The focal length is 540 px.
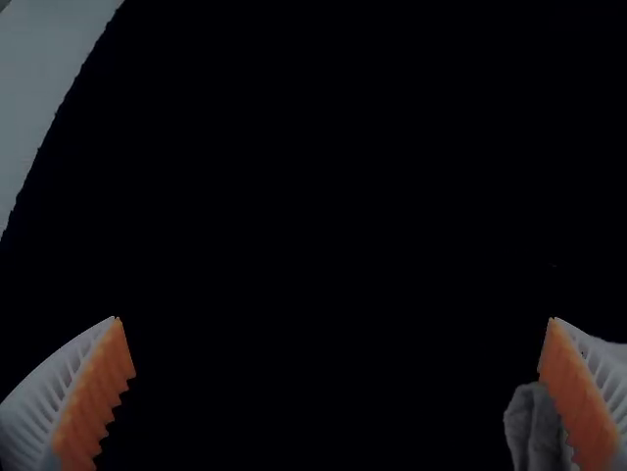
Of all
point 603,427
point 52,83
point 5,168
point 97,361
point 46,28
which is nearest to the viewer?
point 603,427

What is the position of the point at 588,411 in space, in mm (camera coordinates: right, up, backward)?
(46, -31, -87)

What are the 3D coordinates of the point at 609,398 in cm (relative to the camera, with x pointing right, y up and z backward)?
(4.9, -2.8, -8.4)

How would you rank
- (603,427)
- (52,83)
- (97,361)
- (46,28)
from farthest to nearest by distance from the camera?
(46,28) > (52,83) > (97,361) > (603,427)

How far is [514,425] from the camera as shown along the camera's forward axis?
216 mm

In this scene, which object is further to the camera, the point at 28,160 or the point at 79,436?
the point at 28,160

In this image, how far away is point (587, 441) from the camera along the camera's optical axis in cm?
8.7

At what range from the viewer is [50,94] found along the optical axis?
0.352 meters

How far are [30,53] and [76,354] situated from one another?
425 mm

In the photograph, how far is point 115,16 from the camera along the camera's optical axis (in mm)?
409

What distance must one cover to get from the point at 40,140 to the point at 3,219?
0.231 feet

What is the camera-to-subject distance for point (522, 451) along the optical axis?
0.207 m

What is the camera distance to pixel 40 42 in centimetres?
40.3

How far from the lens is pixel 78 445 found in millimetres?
93

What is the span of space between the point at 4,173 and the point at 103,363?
27.9cm

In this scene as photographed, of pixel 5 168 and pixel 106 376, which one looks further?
pixel 5 168

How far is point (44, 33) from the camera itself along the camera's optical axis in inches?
16.31

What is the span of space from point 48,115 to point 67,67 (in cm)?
6.5

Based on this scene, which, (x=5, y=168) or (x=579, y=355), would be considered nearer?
(x=579, y=355)

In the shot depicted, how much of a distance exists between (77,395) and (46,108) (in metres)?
0.331

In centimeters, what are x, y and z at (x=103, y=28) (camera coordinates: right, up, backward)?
(-21.8, 19.7, -41.0)

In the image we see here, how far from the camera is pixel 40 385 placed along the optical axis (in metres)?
0.091
